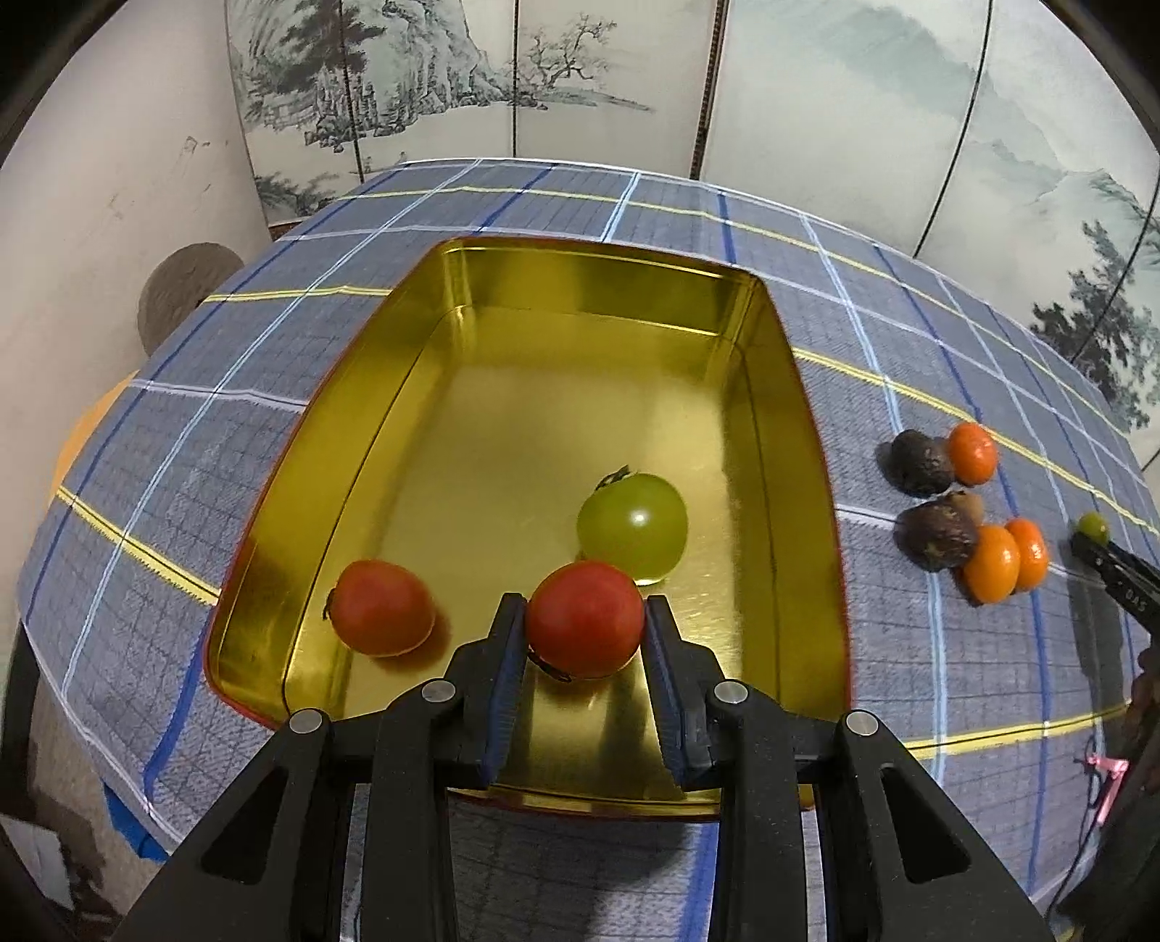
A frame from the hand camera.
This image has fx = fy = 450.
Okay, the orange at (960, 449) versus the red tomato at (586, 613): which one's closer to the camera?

I'd say the red tomato.

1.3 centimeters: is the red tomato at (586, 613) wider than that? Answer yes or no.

Yes

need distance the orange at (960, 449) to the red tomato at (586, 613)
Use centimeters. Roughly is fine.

They're about 24 centimeters apart.

